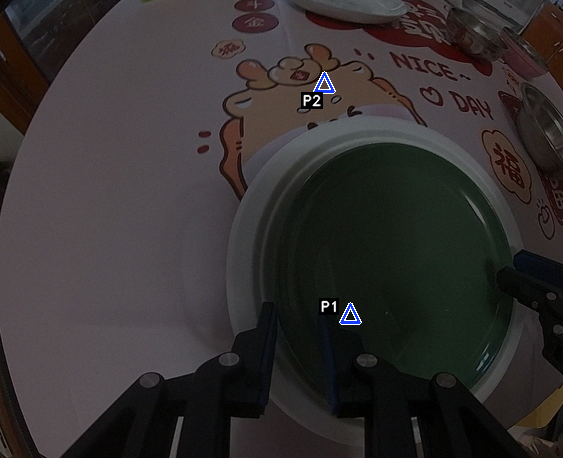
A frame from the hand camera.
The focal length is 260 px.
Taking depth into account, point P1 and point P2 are 8 inches apart.
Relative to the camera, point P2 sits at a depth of 8 inches.
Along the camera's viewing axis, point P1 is 5 inches out.
